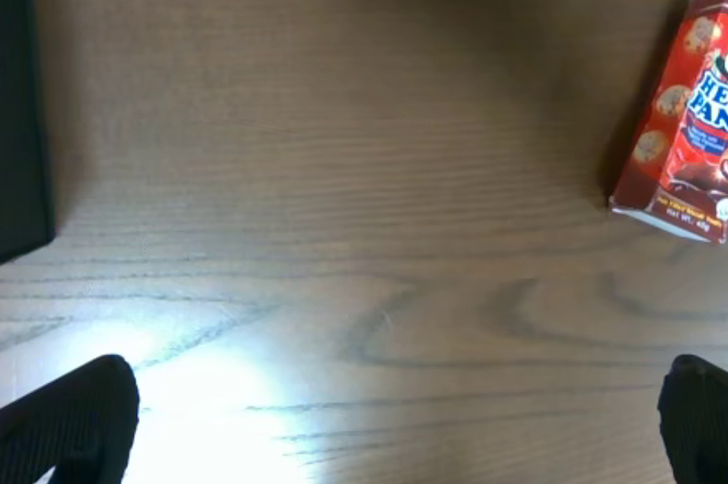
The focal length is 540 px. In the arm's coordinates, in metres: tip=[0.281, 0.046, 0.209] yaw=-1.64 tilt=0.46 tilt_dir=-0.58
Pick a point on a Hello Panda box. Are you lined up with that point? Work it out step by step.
Hello Panda box: pixel (712, 103)
Going straight down, the gripper lands at: (306, 251)
Offset right in the image ≈ 0.233 m
Offset up in the image ≈ 0.088 m
Image right, in the arm's axes = (cos(yaw), sin(yaw)) = (cos(-1.64), sin(-1.64)) = (-0.069, -0.998)
Image up, in the arm's axes = (-sin(yaw), cos(yaw)) = (0.998, -0.069)
Move = offset right * image right + offset up * image up = 0.233 * (-0.069, -0.998) + 0.088 * (0.998, -0.069) = (0.072, -0.239) m
Goal = tip + move = (0.281, 0.046) + (0.072, -0.239) = (0.353, -0.193) m
Distance to move = sqrt(0.072^2 + (-0.239)^2) = 0.250 m
Lined up (within 0.02 m)? 0.250 >= 0.02, so no
